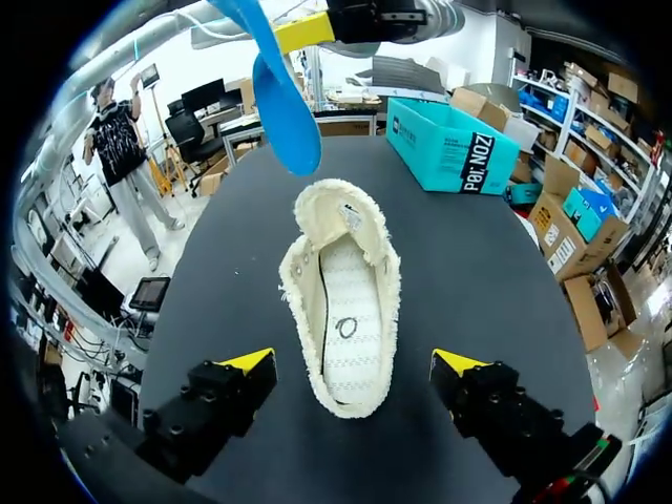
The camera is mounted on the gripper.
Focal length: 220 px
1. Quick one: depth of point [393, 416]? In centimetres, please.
18.1 centimetres
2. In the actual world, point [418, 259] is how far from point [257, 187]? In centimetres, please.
37.2 centimetres
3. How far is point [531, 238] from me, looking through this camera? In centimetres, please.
34.1 centimetres
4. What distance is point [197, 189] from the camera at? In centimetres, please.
198.4 centimetres
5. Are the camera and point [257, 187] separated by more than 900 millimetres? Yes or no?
No
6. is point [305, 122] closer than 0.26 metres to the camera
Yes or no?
Yes
